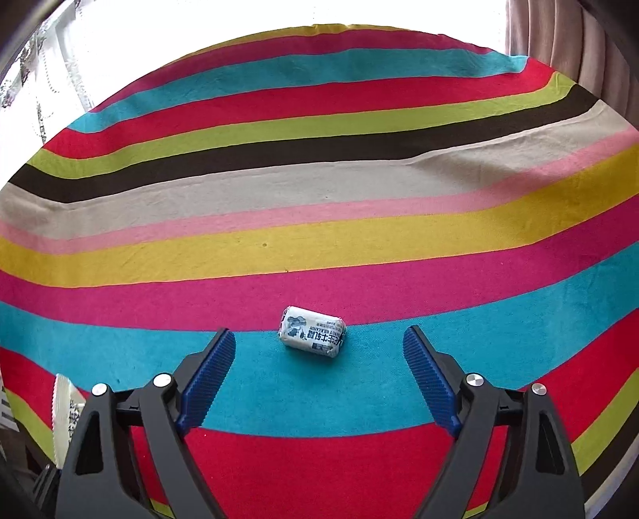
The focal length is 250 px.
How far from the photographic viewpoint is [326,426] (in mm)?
110

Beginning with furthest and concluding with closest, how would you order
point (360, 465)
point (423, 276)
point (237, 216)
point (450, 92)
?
point (450, 92) → point (237, 216) → point (423, 276) → point (360, 465)

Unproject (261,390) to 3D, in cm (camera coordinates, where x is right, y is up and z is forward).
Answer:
(-3.4, -7.1, 12.5)

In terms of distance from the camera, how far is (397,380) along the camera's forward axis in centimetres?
12.1

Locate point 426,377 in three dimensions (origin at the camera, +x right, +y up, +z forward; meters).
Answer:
(0.042, -0.044, 0.083)

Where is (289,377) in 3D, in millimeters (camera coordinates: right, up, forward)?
(-18, -63, 128)

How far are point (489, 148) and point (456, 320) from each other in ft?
0.622

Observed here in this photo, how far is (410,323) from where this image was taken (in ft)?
0.459

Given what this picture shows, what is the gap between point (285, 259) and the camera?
17.7 centimetres

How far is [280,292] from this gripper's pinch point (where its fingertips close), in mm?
47

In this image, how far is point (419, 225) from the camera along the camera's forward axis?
0.185 m

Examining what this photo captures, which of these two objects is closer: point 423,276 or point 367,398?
point 367,398

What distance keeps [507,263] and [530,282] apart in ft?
0.086

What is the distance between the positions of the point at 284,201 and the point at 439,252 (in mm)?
136

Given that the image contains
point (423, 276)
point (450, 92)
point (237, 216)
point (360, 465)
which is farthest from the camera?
point (450, 92)

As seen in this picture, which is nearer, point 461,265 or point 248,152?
point 461,265

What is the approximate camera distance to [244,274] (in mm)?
172

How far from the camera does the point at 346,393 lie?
0.120m

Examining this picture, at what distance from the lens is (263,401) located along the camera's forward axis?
12.1 centimetres

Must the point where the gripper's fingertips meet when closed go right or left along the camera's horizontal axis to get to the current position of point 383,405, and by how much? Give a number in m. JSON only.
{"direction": "right", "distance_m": 0.033}

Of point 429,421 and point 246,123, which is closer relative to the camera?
point 429,421

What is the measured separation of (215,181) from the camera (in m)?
0.232

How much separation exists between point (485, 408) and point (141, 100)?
524mm

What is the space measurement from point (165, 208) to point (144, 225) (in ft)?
0.097

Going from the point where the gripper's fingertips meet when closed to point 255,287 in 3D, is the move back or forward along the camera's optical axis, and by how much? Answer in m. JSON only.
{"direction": "forward", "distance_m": 0.036}

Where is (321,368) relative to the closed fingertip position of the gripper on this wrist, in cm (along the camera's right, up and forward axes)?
(-0.1, -2.1, 0.1)

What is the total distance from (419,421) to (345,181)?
202 millimetres
